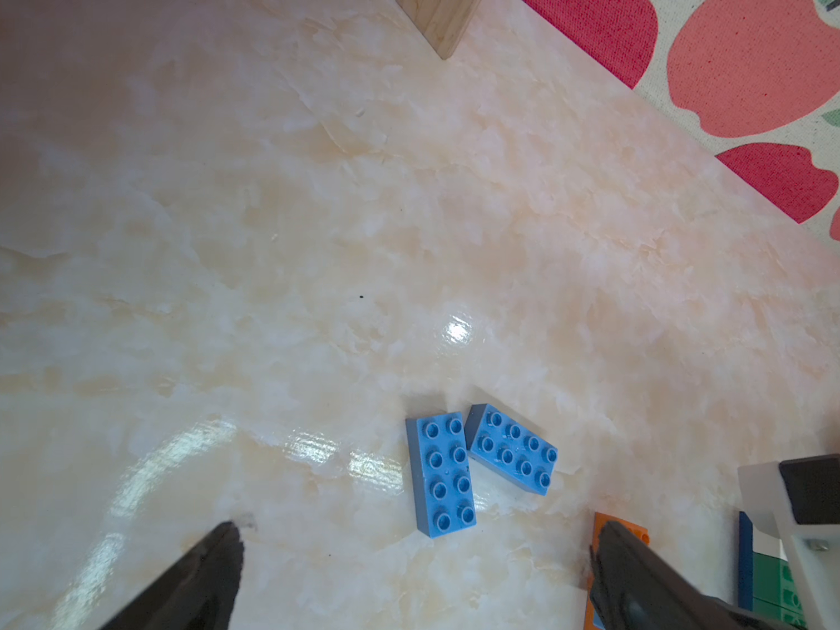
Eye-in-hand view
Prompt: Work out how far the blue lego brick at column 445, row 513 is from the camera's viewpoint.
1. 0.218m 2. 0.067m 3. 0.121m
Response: 1.

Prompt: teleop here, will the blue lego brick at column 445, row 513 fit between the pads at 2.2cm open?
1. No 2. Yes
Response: 1.

